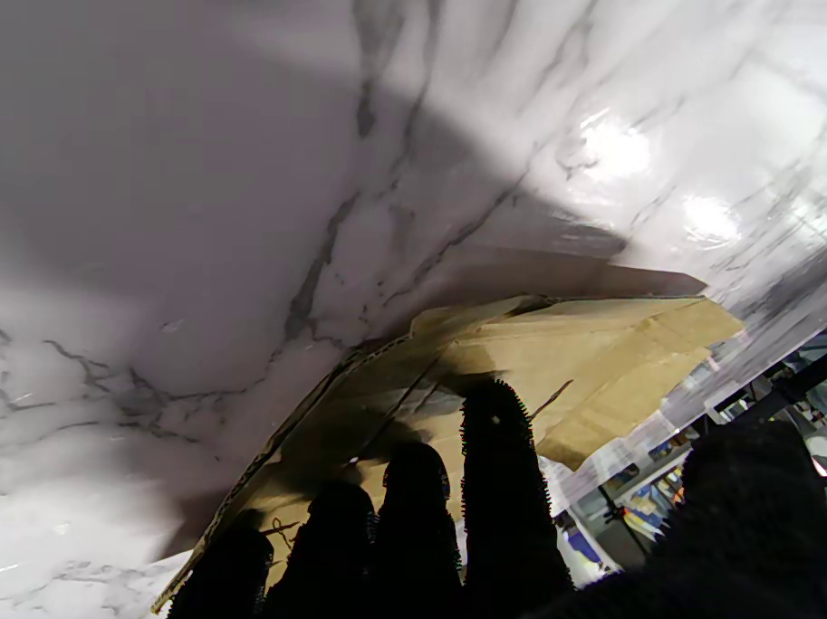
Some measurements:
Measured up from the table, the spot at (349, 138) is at 0 mm.
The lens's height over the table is 56 mm.
